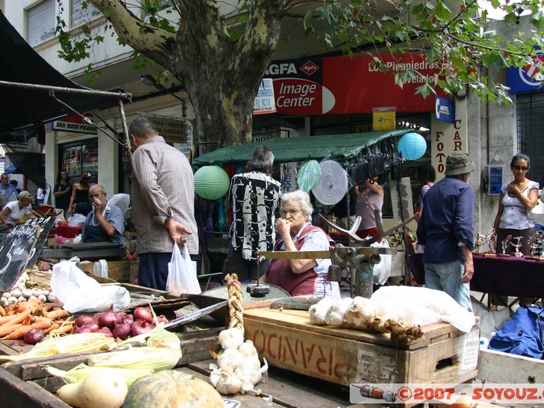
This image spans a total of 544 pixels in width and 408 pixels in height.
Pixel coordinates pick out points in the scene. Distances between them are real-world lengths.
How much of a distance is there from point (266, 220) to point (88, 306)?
277 cm

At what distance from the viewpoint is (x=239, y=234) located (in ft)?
18.0

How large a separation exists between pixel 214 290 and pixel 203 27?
195 inches

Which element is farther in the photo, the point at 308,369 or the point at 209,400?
the point at 308,369

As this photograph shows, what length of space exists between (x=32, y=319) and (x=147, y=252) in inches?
53.4

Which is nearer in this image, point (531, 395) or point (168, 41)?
point (531, 395)

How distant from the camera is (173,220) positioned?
409cm

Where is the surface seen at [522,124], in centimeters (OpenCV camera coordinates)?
(456, -145, 916)

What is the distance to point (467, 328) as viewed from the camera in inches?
76.6

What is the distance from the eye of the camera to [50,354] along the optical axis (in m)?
2.24

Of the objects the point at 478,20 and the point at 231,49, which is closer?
the point at 231,49

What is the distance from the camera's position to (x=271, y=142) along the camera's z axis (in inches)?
366

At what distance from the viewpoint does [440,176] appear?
970cm

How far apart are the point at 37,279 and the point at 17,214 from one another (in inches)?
256

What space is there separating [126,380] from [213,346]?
0.49 meters

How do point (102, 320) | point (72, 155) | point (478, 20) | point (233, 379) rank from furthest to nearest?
1. point (72, 155)
2. point (478, 20)
3. point (102, 320)
4. point (233, 379)

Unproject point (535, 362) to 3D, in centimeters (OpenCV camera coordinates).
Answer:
(145, 87, 278)

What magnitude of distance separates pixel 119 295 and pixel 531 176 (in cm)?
816

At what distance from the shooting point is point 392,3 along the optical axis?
7.89 metres

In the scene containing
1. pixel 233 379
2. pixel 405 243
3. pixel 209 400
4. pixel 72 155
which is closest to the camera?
pixel 209 400

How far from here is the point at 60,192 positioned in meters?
13.8

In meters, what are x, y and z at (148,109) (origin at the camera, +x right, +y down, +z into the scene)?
(-3.71, -2.81, 15.20)

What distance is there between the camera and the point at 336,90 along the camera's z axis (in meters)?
10.4
